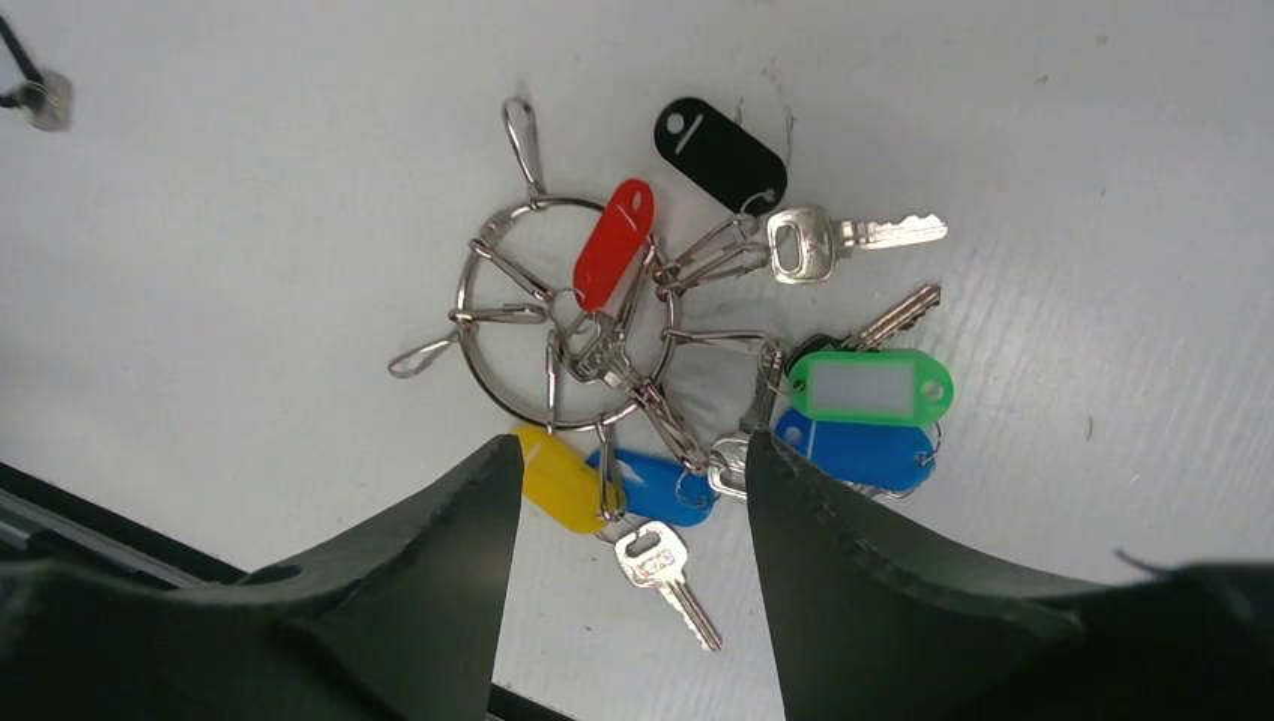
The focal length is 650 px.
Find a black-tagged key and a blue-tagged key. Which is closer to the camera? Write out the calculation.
Black-tagged key: pixel (709, 149), depth: about 20.7 cm
Blue-tagged key: pixel (670, 494), depth: about 22.9 cm
Compare the depths: 20.7 < 22.9
Closer to the camera: black-tagged key
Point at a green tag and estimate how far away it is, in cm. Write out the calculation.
Position in the image: (887, 386)
Edge pixels: (789, 388), (953, 388)
Span in pixels = 953 - 789 = 164 px
True span: about 4.8 cm
Distance = focal length * true span / span in pixels = 650 * 4.8 / 164 = 19.0 cm
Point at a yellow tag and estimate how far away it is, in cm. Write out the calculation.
Position in the image: (559, 481)
Edge pixels: (537, 505), (577, 455)
Span in pixels = sqrt((577 - 537)^2 + (505 - 455)^2) = 64 px
True span: about 2.3 cm
Distance = focal length * true span / span in pixels = 650 * 2.3 / 64 = 23.4 cm
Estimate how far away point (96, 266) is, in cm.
29.4
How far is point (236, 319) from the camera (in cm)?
27.5
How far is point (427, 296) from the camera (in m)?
0.25
